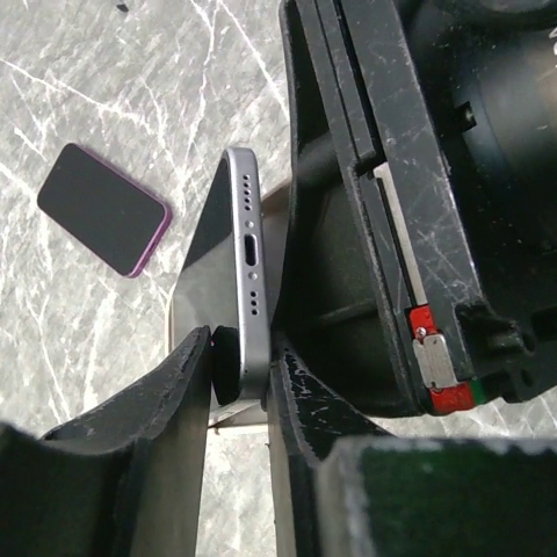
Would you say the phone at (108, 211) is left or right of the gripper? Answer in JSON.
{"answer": "left"}
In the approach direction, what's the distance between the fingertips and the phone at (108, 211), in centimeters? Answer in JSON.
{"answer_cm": 24.2}
